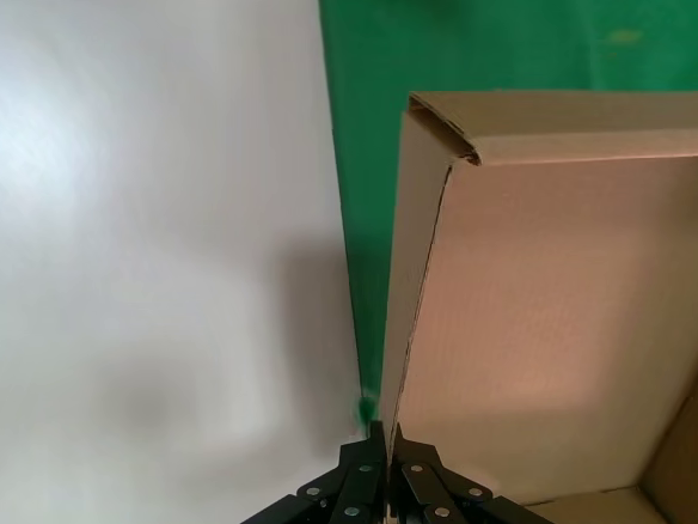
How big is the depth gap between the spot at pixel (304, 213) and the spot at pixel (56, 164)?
~6 cm

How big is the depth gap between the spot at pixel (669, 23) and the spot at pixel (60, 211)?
~26 cm

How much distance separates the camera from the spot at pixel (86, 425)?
~25 cm

